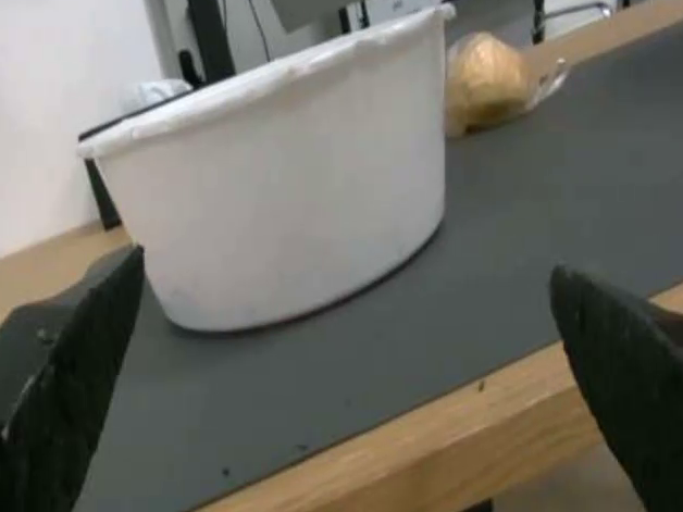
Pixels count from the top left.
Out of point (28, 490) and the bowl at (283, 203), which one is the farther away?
The bowl at (283, 203)

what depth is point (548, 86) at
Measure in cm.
About 51.6 centimeters

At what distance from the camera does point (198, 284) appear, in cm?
About 26.2 centimeters

